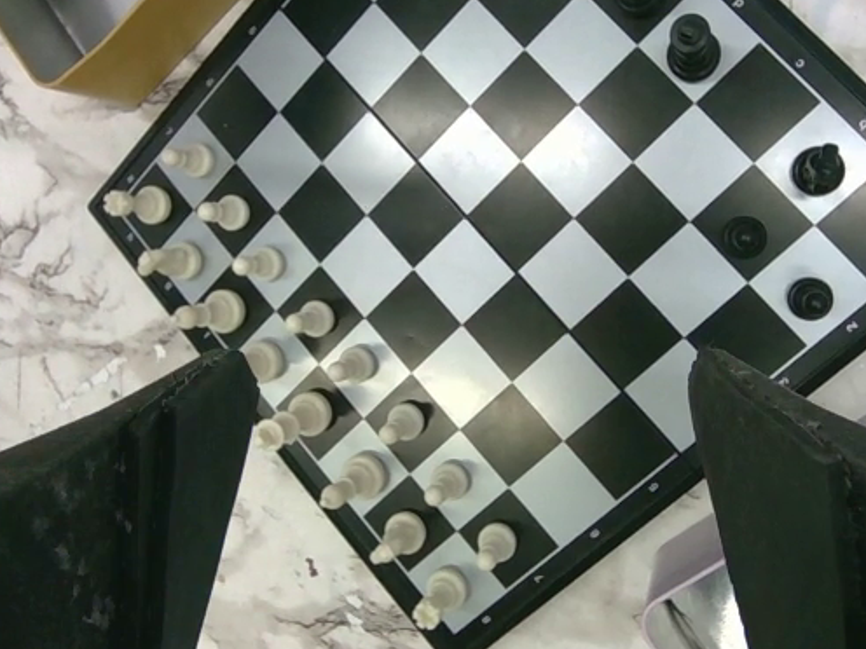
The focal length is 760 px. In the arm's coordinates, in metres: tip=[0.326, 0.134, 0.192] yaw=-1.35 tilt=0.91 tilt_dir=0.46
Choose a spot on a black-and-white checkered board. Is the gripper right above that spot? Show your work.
Black-and-white checkered board: pixel (493, 180)
Where the gripper would land: (600, 314)
Offset right in the picture ≈ -0.043 m
Offset up in the picture ≈ 0.055 m
Picture right, in the arm's axes = (cos(yaw), sin(yaw)) = (cos(-1.35), sin(-1.35)) = (0.219, -0.976)
Picture up, in the arm's axes = (-sin(yaw), cos(yaw)) = (0.976, 0.219)
Move = offset right × picture right + offset up × picture up = -0.043 × (0.219, -0.976) + 0.055 × (0.976, 0.219) = (0.044, 0.054) m
Target = tip + move = (0.326, 0.134) + (0.044, 0.054) = (0.370, 0.188) m
Distance to move = √(0.044² + 0.054²) = 0.070 m
Lined up (within 0.02 m)? 0.070 ≥ 0.02, so no
